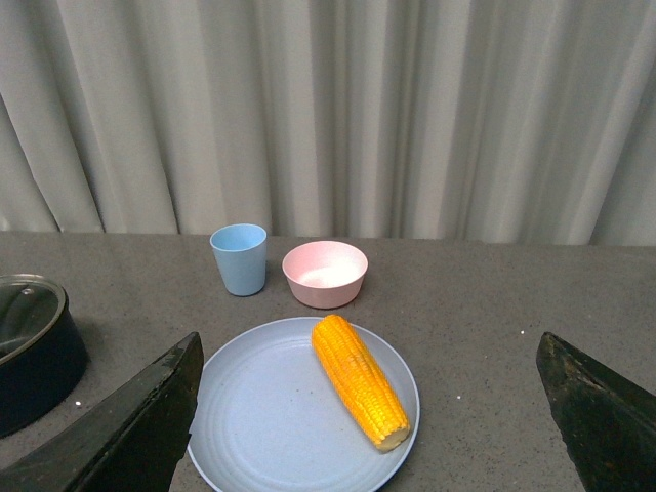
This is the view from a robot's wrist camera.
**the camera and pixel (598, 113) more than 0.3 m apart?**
Yes.

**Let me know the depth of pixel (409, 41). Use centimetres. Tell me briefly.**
In camera coordinates, pixel (409, 41) has a depth of 59.8 cm.

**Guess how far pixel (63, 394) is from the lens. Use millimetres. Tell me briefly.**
Relative to the camera, pixel (63, 394) sits at a depth of 434 mm.

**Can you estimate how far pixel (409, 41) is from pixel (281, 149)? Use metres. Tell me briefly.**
Pixel (281, 149) and pixel (409, 41) are 0.257 m apart.

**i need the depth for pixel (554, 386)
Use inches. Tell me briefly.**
Relative to the camera, pixel (554, 386) sits at a depth of 3.7 in.

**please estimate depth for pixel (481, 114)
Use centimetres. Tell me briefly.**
Pixel (481, 114) is at a depth of 64.7 cm.

